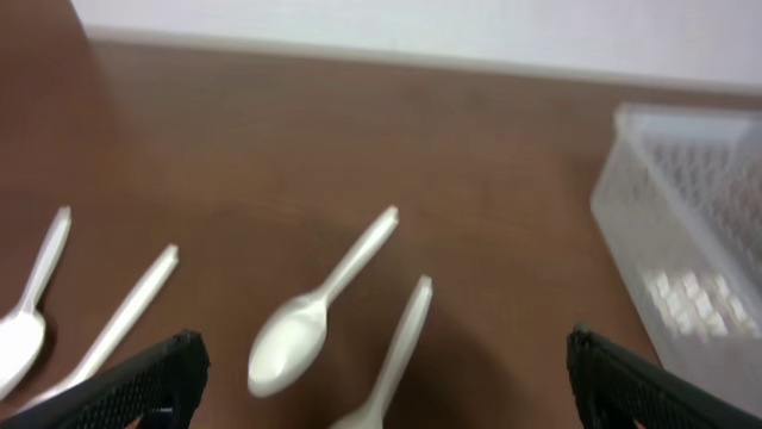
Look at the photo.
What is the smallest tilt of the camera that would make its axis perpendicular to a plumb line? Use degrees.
44
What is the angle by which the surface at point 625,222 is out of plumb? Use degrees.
8
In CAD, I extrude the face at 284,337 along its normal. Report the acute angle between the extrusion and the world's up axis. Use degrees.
5
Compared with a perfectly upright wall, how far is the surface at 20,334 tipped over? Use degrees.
84
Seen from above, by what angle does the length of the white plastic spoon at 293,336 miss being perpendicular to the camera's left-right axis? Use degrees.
23
